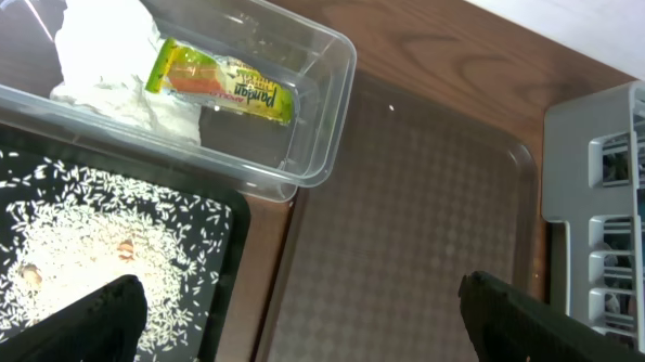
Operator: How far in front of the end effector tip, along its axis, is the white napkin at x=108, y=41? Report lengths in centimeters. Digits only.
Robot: 24.5
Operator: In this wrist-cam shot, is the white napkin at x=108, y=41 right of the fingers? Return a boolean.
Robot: false
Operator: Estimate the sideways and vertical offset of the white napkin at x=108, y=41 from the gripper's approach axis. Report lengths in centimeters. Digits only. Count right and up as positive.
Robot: -16.4, 3.8
